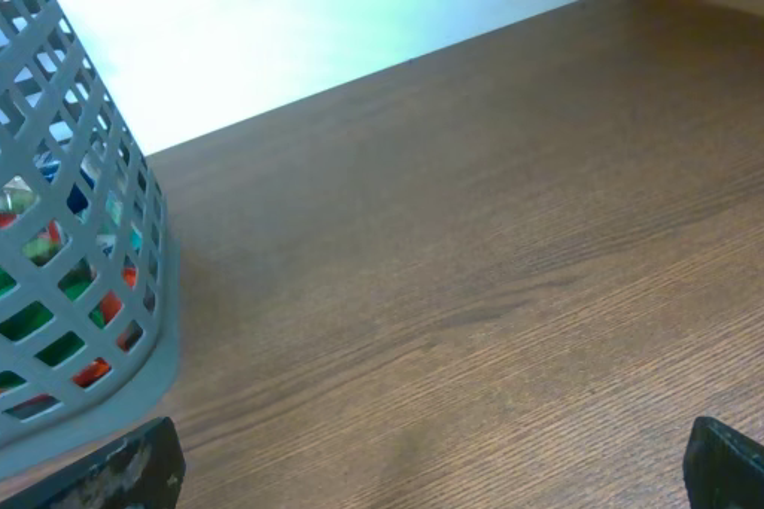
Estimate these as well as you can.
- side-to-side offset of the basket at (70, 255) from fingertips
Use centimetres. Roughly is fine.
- left: 17 cm
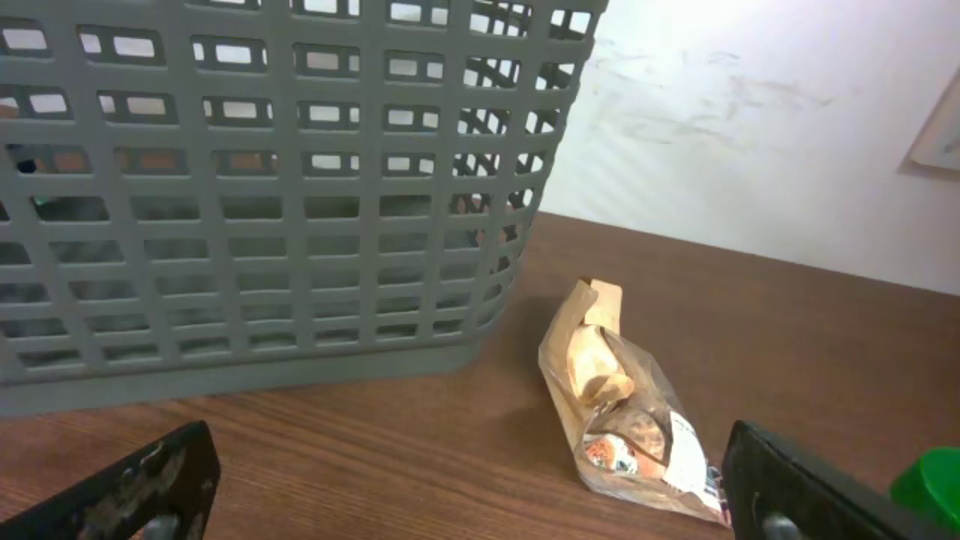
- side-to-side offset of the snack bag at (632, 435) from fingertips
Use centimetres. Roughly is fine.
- right: 8 cm
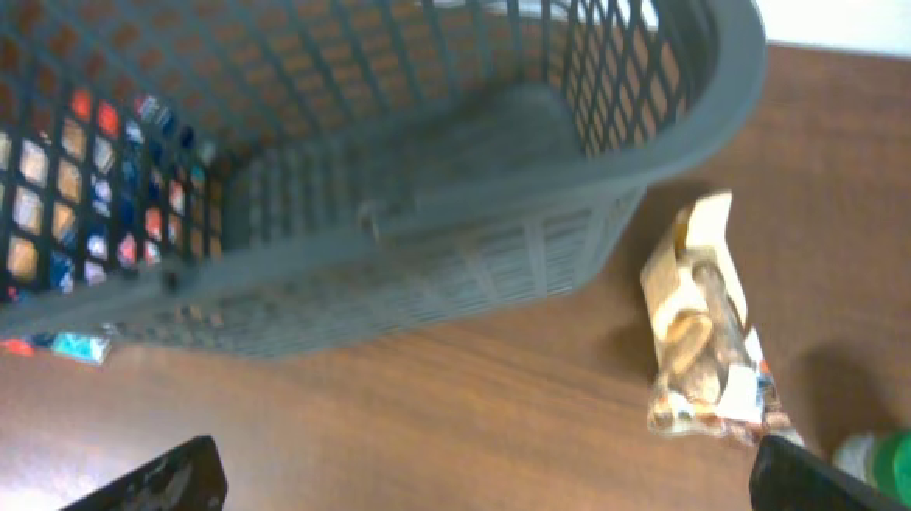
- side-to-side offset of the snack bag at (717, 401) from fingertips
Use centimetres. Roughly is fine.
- right: 17 cm
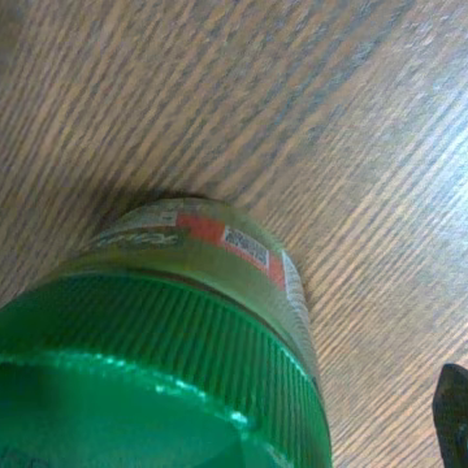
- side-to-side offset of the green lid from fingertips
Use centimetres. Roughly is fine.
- left: 1 cm
